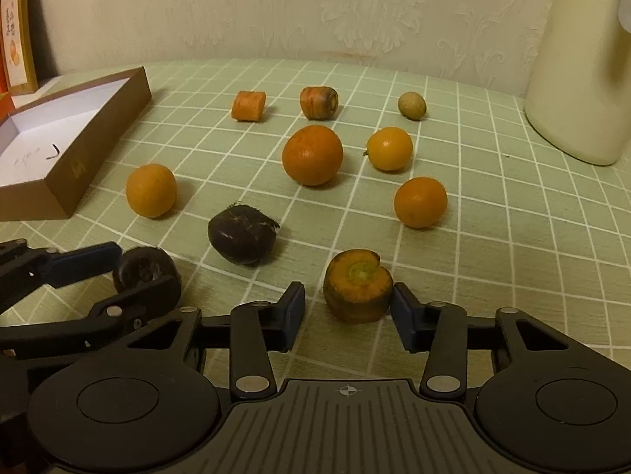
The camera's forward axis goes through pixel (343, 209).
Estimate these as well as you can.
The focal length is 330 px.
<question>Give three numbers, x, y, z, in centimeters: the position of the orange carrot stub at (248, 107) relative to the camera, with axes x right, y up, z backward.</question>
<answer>(-9.3, 9.6, -28.2)</answer>
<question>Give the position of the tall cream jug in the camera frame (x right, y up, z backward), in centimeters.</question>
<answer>(22.0, 14.3, -19.1)</answer>
